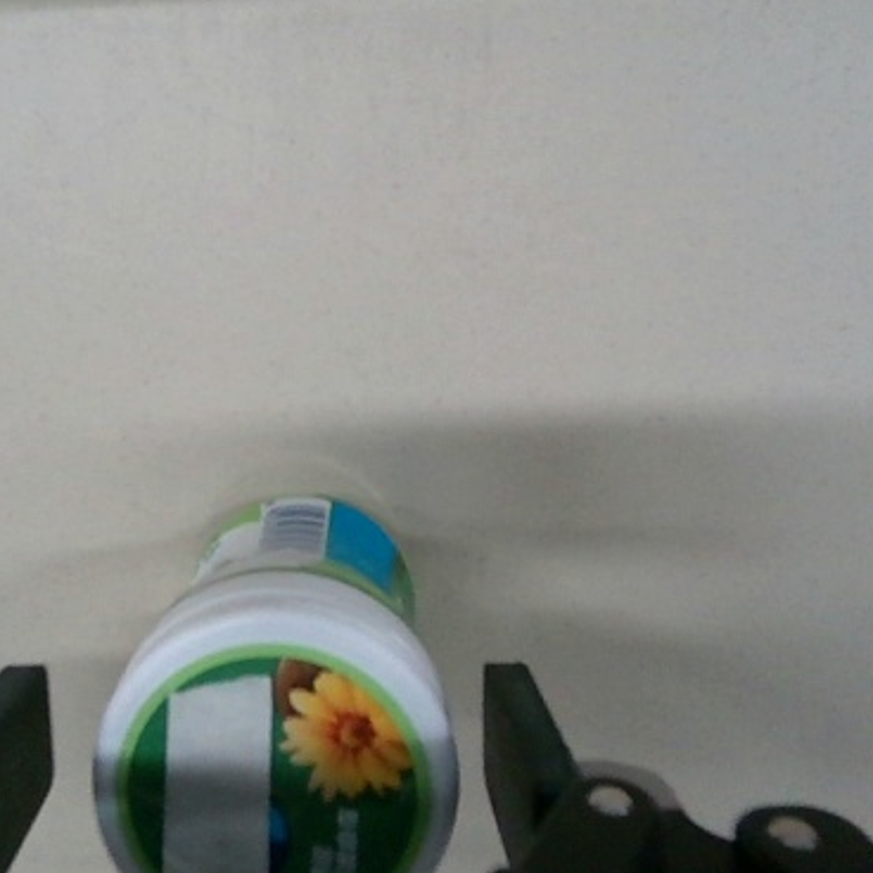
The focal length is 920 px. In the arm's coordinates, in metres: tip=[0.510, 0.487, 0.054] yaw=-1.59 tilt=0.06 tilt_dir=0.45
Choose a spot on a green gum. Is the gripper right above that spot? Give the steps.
Green gum: pixel (273, 762)
Spot straight below the gripper: (269, 685)
Offset right in the picture ≈ 0.003 m
Offset up in the picture ≈ -0.003 m
Picture right, in the arm's axes = (cos(yaw), sin(yaw)) = (cos(-1.59), sin(-1.59)) = (-0.019, -1.000)
Picture up, in the arm's axes = (-sin(yaw), cos(yaw)) = (1.000, -0.019)
Move = offset right × picture right + offset up × picture up = 0.003 × (-0.019, -1.000) + (-0.003) × (1.000, -0.019) = (-0.003, -0.003) m
Target = tip + move = (0.510, 0.487) + (-0.003, -0.003) = (0.507, 0.484) m
Length of the move = √((-0.003)² + (-0.003)²) = 0.004 m
Lined up (within 0.02 m)? 0.004 < 0.02, so yes
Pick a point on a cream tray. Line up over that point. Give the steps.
Cream tray: pixel (269, 228)
Spot straight below the gripper: (269, 685)
Offset right in the picture ≈ -0.004 m
Offset up in the picture ≈ 0.081 m
Picture right, in the arm's axes = (cos(yaw), sin(yaw)) = (cos(-1.59), sin(-1.59)) = (-0.019, -1.000)
Picture up, in the arm's axes = (-sin(yaw), cos(yaw)) = (1.000, -0.019)
Move = offset right × picture right + offset up × picture up = -0.004 × (-0.019, -1.000) + 0.081 × (1.000, -0.019) = (0.081, 0.002) m
Target = tip + move = (0.510, 0.487) + (0.081, 0.002) = (0.591, 0.489) m
Length of the move = √(0.081² + 0.002²) = 0.081 m
Lined up before the move (within 0.02 m)? 0.081 ≥ 0.02, so no
